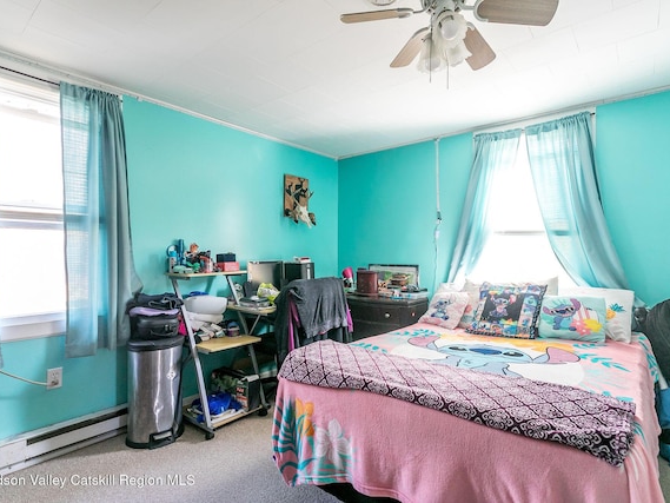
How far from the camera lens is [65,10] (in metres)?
1.83

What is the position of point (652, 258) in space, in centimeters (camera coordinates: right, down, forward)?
(235, 5, 254)

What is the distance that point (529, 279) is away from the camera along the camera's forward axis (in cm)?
301

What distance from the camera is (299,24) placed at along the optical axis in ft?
6.15

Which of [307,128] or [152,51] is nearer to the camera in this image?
[152,51]

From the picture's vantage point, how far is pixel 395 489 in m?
1.35

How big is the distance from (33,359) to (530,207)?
12.7ft

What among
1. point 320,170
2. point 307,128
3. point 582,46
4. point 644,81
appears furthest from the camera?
point 320,170

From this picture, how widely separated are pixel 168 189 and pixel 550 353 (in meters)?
2.95

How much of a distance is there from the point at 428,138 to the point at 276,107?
5.36 feet

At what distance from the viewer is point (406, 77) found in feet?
7.90

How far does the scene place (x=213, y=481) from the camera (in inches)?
79.4

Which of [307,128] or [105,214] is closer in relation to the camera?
[105,214]

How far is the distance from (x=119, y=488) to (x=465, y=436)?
1894mm

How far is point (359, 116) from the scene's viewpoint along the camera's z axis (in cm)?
314

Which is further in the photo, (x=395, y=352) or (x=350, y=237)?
(x=350, y=237)

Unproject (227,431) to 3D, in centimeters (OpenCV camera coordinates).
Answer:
(-76, 128, 259)

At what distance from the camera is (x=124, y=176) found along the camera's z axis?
8.58 feet

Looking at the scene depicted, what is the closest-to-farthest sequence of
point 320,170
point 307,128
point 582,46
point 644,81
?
point 582,46 → point 644,81 → point 307,128 → point 320,170

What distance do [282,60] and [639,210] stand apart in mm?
2782

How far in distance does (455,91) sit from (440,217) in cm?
135

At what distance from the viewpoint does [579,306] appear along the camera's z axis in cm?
237

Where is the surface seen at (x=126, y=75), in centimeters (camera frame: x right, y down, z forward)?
(-140, -118, 250)
